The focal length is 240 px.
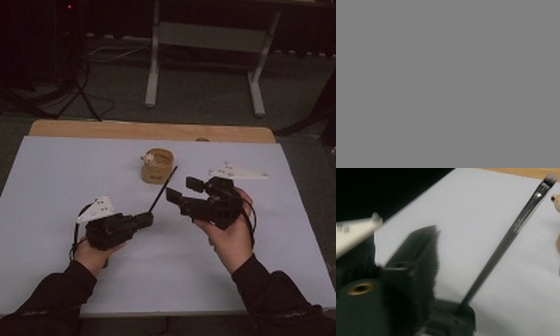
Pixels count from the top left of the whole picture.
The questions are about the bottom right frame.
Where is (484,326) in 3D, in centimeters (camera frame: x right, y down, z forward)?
(4.5, 9.1, 29.5)

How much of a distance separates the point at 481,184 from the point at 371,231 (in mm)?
365

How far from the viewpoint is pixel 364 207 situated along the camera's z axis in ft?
3.424

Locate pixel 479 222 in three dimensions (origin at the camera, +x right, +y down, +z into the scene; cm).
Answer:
(5.9, -5.3, 43.0)

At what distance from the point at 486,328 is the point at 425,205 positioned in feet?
1.080

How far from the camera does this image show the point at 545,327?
26.6 cm

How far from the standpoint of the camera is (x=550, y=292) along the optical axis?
290 millimetres

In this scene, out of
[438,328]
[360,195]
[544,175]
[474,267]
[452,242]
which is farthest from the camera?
[360,195]

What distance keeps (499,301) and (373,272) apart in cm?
16.2

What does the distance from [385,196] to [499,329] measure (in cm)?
95.6

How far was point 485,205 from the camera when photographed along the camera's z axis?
0.461m

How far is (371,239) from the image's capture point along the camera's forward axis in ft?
0.731

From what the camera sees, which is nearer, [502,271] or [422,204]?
[502,271]

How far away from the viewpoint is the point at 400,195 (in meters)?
1.176

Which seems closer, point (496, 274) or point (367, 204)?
point (496, 274)

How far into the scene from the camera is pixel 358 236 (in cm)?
20.1

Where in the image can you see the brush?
(513, 233)

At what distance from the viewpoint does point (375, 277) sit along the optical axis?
0.782ft
